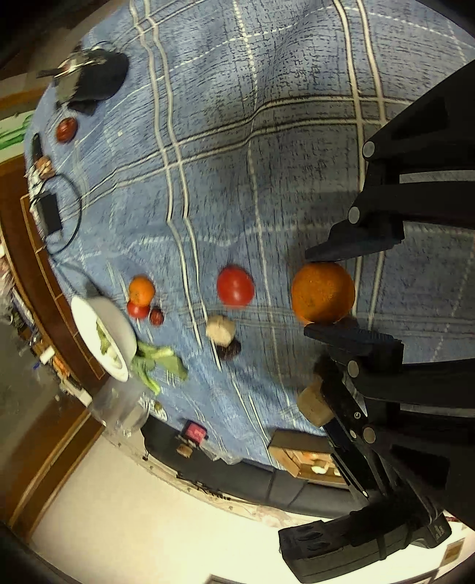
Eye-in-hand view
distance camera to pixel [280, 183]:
13.0 centimeters
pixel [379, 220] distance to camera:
6.7 centimeters
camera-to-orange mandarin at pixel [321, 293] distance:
11.2 centimeters
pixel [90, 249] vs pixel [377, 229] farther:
pixel [90, 249]
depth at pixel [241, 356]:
24.1 centimeters
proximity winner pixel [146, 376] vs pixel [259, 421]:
pixel [259, 421]
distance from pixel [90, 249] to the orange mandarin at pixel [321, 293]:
30.8 centimeters
